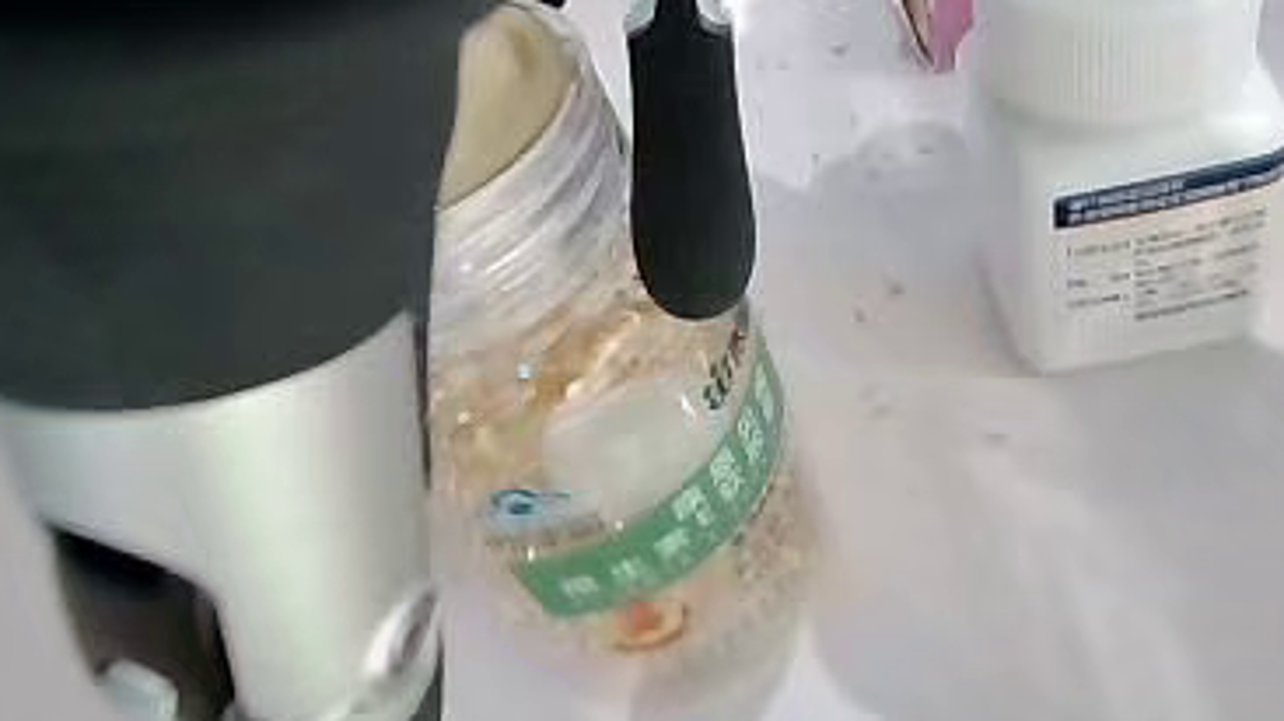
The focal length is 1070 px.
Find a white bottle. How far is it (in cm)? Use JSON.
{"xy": [1131, 131], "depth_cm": 14.0}
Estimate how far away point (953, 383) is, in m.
0.175
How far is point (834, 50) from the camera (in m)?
0.240
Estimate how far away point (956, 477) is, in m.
0.163
